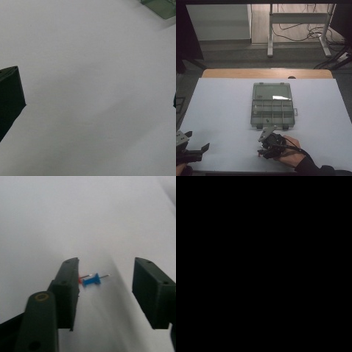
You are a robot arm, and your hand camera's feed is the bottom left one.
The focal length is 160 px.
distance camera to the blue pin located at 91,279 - 12.8 cm
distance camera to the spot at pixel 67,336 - 11.8 cm
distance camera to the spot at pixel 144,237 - 13.7 cm
